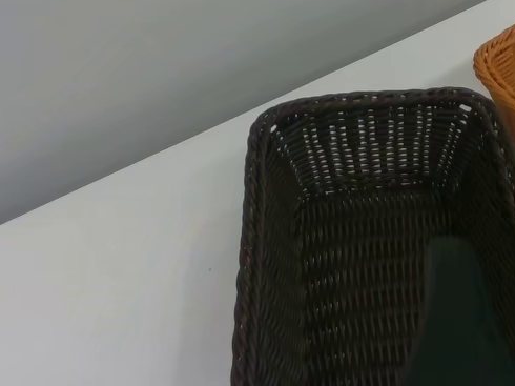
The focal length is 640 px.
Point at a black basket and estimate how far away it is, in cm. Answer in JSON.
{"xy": [358, 176], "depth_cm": 58.4}
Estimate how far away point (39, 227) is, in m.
0.611
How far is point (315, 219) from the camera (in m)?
0.570
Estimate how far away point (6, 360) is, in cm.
52.4
